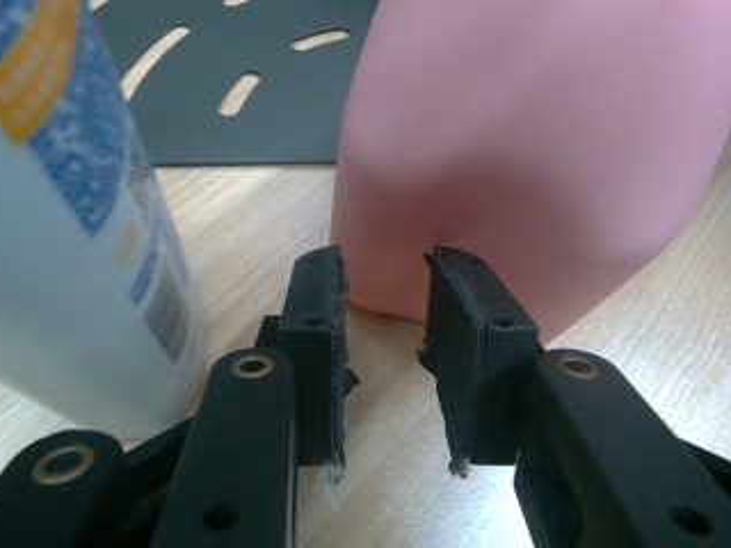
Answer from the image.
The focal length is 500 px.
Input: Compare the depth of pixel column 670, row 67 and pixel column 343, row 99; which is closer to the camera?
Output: pixel column 670, row 67
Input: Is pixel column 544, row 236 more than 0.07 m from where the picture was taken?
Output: yes
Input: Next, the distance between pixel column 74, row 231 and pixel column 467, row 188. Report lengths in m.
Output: 0.074
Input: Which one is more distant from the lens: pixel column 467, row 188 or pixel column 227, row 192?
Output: pixel column 227, row 192
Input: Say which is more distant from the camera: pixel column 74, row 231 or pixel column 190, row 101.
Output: pixel column 190, row 101
